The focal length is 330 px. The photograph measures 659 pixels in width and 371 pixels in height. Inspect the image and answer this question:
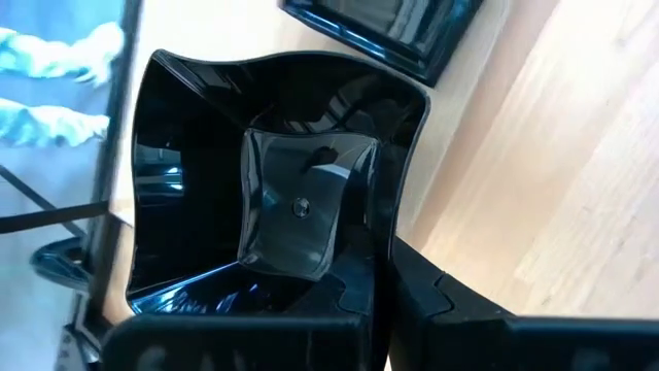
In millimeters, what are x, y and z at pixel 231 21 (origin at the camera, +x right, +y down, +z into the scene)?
(-61, -101, 200)

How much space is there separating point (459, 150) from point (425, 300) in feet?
0.414

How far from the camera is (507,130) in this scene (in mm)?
163

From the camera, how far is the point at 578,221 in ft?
0.499

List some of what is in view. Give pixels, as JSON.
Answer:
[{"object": "glossy black wavy-edged mini plate", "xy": [278, 206]}]

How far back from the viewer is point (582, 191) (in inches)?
5.97

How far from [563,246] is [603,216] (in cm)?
2.1

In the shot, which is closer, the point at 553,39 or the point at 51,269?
the point at 553,39

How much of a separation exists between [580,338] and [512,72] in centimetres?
15.9

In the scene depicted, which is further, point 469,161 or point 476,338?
point 469,161

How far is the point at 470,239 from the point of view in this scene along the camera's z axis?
16.9 cm

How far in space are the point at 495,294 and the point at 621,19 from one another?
0.136 m

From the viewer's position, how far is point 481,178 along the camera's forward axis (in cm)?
16.7

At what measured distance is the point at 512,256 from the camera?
0.162 metres

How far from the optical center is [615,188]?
0.147 meters

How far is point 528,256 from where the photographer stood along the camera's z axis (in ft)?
0.523

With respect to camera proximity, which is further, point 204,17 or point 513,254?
point 204,17

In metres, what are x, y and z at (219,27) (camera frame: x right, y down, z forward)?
(-0.069, -0.099, 0.202)
